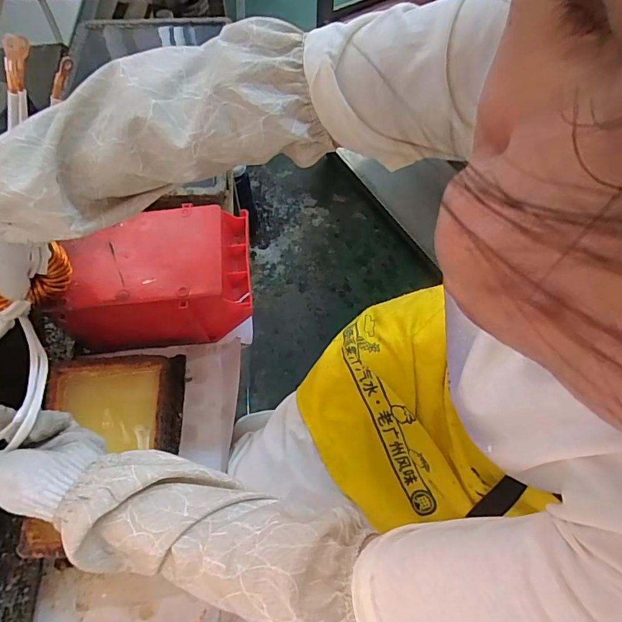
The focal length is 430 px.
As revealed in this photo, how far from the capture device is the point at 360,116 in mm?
278

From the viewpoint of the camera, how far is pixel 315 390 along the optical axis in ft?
1.615

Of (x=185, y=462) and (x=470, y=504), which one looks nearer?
(x=185, y=462)

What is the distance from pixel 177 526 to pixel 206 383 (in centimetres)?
25.9

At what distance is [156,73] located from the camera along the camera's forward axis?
0.288m

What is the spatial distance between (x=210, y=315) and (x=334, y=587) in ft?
1.077

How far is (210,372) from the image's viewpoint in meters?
0.560

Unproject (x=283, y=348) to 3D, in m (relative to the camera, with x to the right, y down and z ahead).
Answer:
(-0.090, 0.125, 1.406)

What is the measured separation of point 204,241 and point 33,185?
9.11 inches

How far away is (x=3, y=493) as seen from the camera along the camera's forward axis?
1.088ft

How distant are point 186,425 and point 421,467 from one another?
11.34 inches

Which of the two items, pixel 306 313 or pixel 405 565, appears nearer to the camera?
pixel 405 565

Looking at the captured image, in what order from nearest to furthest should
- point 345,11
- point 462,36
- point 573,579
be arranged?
1. point 573,579
2. point 462,36
3. point 345,11

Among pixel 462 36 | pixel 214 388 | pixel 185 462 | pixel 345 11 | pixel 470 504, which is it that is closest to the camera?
pixel 462 36

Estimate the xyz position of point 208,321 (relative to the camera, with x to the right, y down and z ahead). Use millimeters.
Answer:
(-127, 14, 529)

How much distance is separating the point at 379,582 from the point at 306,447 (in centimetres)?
21.2

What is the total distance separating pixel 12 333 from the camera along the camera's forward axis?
1.546ft

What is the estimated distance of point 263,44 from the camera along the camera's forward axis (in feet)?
0.900

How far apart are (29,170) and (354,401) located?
0.370m

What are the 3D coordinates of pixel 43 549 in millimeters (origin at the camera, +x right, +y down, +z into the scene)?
(-260, 232, 414)

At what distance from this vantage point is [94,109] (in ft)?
1.003

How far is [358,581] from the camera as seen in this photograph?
267mm

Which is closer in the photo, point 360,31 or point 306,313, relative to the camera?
point 360,31
